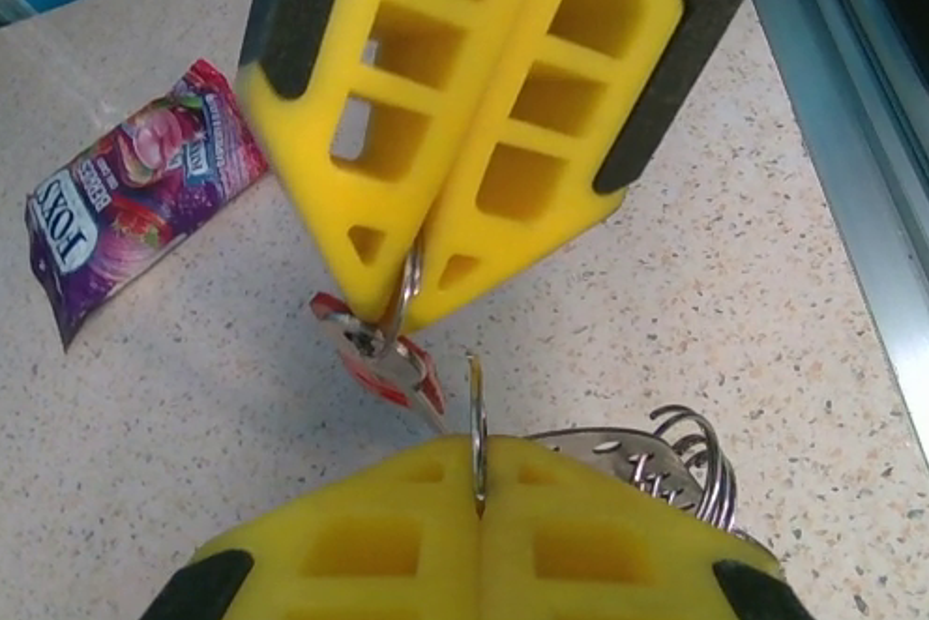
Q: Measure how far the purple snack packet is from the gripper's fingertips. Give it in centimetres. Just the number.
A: 38.3
